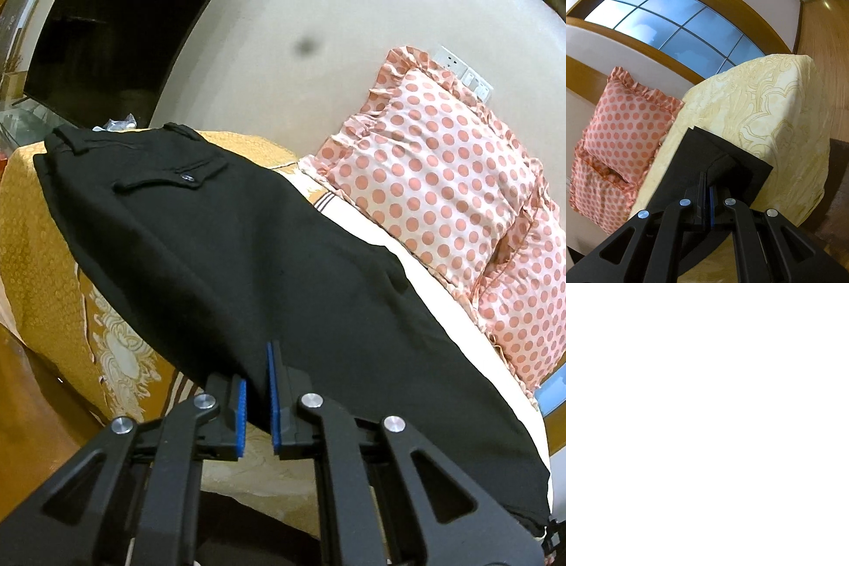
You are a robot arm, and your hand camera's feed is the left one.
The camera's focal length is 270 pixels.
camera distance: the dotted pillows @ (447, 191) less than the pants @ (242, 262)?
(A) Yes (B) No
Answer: B
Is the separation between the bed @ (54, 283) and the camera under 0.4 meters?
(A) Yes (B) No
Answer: A
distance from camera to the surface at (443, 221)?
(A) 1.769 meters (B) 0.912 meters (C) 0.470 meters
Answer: C
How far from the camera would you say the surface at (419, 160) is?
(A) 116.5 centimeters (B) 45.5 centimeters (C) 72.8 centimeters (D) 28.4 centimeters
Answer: B
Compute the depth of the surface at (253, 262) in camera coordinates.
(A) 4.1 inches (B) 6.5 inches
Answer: B
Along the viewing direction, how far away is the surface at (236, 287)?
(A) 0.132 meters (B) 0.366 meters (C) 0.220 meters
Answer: A
